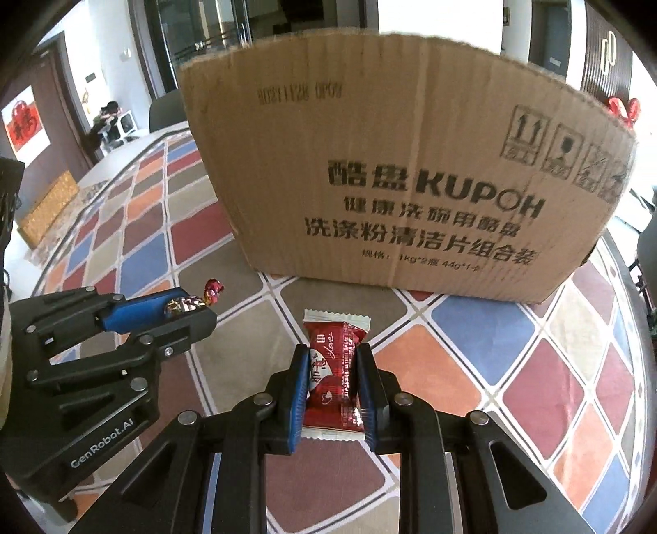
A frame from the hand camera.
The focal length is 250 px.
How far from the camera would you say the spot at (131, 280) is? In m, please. Approximately 0.200 meters.
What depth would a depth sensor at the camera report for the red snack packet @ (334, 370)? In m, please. The camera is 0.099 meters from the red snack packet @ (334, 370).
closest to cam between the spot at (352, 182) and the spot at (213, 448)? Closer: the spot at (213, 448)
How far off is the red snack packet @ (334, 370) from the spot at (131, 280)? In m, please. Estimated: 0.234 meters.
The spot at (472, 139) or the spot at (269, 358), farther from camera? The spot at (269, 358).
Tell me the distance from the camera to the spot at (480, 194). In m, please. Around 0.092 meters.
